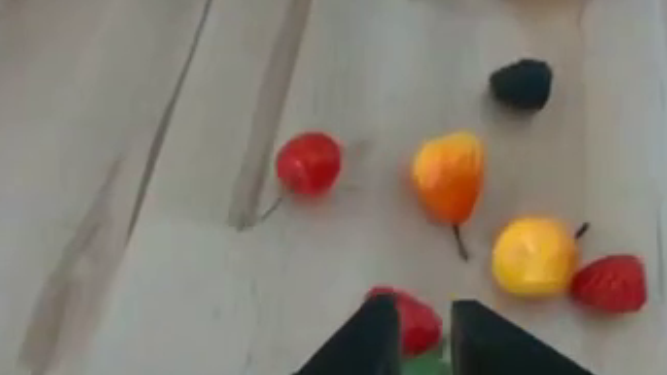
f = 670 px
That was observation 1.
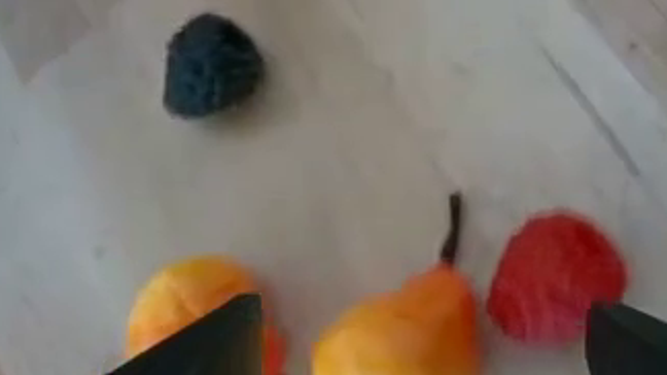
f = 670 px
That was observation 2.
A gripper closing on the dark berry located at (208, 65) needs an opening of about 2.3 centimeters.
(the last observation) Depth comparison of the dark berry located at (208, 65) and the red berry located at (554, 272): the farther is the dark berry.
